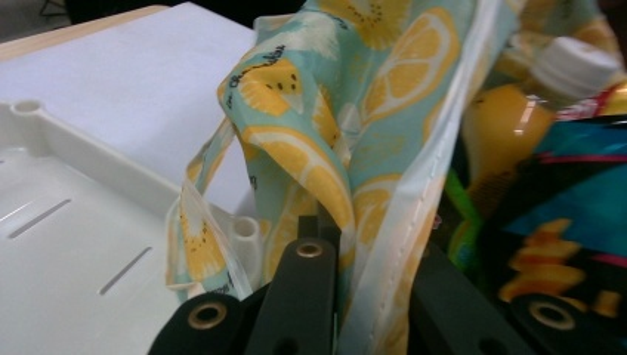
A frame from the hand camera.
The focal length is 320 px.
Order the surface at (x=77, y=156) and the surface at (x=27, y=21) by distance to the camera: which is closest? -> The surface at (x=77, y=156).
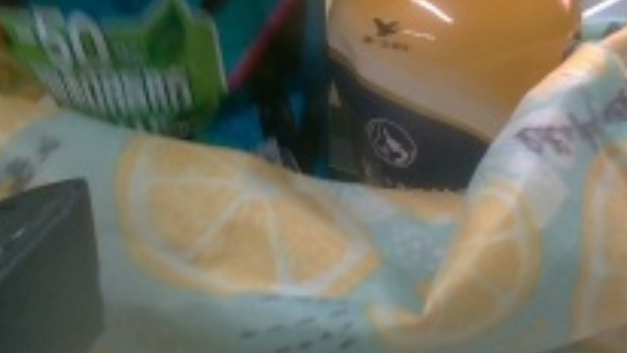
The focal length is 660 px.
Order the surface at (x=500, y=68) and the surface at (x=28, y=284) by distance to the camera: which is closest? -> The surface at (x=28, y=284).
